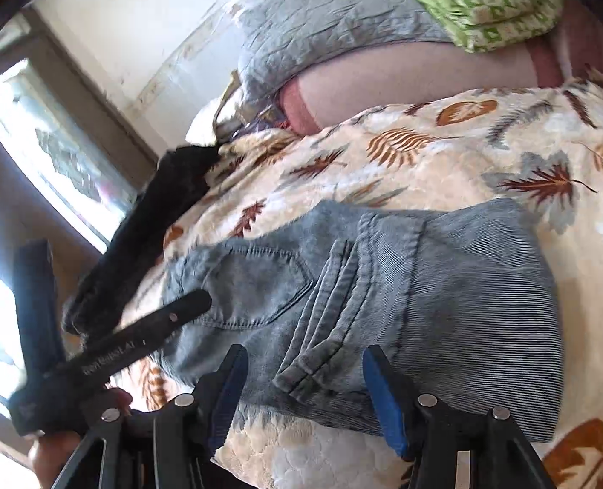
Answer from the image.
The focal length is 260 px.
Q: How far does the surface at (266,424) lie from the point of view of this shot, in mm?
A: 178 mm
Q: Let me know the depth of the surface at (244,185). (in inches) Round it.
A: 23 in
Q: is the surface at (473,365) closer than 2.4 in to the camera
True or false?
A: False
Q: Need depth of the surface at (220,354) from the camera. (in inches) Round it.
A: 9 in
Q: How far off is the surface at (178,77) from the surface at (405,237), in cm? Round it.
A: 127 cm
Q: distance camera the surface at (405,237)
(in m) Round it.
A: 0.21 m
